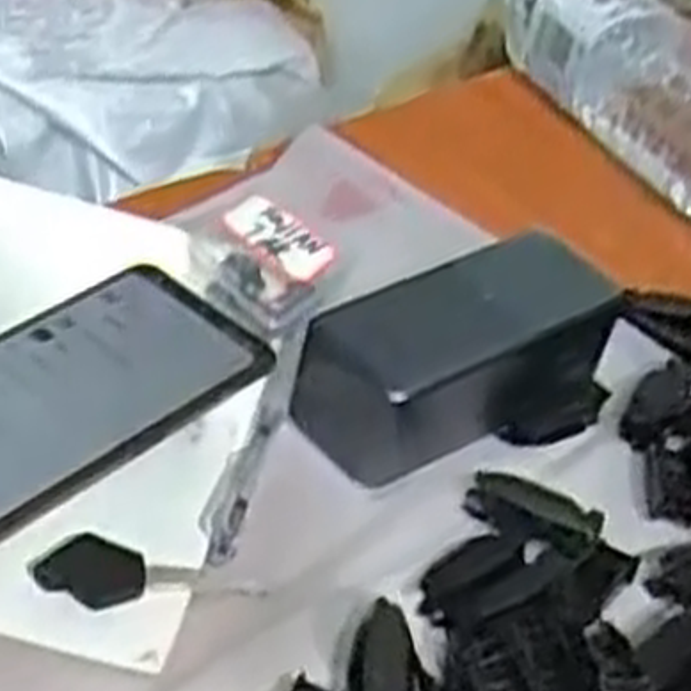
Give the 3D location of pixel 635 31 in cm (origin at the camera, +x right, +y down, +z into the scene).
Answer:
(13.8, -15.0, 72.1)

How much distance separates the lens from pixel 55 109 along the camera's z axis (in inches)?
44.71

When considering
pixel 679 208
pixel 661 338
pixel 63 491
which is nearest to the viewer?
pixel 63 491

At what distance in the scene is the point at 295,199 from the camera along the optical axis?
649 mm

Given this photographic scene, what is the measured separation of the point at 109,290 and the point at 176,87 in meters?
0.634

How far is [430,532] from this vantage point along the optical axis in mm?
513

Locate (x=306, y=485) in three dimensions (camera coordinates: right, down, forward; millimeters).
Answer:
(-14, 51, 521)

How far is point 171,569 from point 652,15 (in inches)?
15.49

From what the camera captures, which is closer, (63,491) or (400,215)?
(63,491)

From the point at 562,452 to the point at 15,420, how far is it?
0.691ft

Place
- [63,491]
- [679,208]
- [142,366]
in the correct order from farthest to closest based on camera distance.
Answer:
[679,208], [142,366], [63,491]

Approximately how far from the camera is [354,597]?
0.483m

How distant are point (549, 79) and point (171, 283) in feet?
0.882

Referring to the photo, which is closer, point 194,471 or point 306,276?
point 194,471

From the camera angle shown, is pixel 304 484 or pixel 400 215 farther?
pixel 400 215

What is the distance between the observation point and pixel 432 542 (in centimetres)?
50.8

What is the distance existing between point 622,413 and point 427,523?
0.348 ft

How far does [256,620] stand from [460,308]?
15.7 cm

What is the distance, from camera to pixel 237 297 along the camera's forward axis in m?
0.574

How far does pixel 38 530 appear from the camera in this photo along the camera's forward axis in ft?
1.556

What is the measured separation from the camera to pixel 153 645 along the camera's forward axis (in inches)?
17.69

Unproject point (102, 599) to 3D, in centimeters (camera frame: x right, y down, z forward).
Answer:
(-8.0, 8.3, 45.9)

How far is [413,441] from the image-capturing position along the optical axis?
540mm
